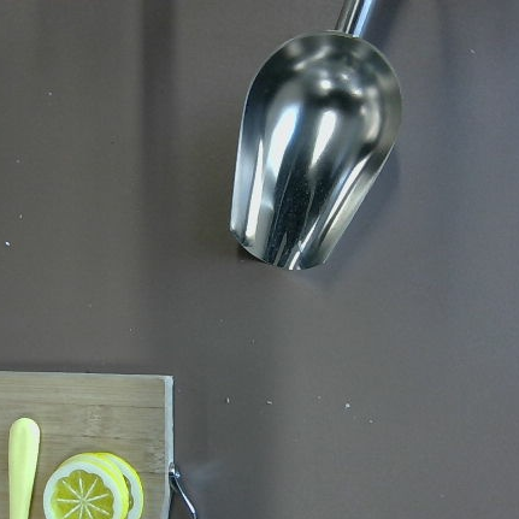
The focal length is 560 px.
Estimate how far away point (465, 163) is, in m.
0.365
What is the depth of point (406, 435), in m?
0.365
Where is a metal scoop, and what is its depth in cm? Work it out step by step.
Position in the image: (322, 108)
Edges: (249, 251), (362, 40)
Apparent span = √((362 − 249)² + (251 − 40)²) = 239 px
Physical span ≈ 14.6 cm
Distance = focal length × physical span / apparent span = 560 × 14.6 / 239 = 34.2 cm
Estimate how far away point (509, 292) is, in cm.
35.7
